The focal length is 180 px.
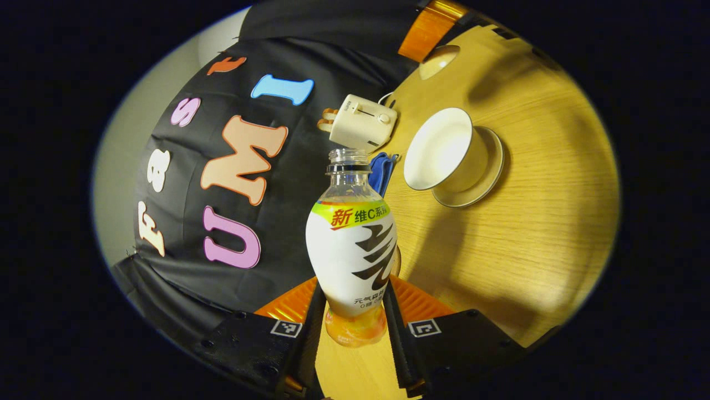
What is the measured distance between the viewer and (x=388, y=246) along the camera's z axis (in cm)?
9.7

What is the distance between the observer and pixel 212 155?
0.556 m

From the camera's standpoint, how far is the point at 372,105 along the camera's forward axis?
0.413m

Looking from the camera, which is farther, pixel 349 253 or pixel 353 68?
pixel 353 68

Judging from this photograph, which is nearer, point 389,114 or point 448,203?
point 448,203

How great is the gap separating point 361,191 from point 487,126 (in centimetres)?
17.4

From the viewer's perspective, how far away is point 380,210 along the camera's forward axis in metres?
0.097

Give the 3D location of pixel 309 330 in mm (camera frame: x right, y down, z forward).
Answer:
(-23, 74, 66)

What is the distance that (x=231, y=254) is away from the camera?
593mm

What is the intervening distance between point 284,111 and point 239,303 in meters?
1.001

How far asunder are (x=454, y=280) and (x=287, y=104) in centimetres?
86.6

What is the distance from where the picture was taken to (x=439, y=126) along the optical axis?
14.5cm

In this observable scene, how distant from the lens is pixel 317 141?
0.696 meters

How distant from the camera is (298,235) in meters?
0.666

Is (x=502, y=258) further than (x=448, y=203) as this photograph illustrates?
No

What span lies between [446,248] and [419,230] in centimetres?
5.5

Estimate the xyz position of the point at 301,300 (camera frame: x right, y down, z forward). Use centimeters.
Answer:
(-3.5, 7.2, 9.6)
